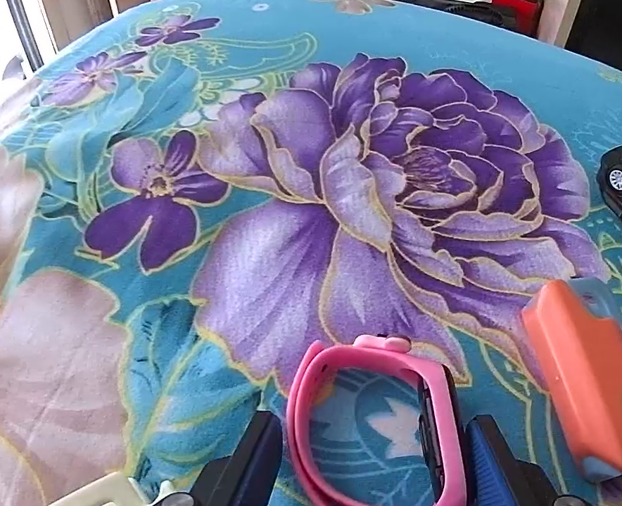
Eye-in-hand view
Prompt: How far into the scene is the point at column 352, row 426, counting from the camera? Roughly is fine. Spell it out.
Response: twelve centimetres

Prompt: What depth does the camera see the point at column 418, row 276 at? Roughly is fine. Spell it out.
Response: sixteen centimetres

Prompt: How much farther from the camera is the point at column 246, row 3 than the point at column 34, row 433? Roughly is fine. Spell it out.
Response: twenty centimetres

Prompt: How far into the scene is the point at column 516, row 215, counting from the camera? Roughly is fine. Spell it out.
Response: seventeen centimetres

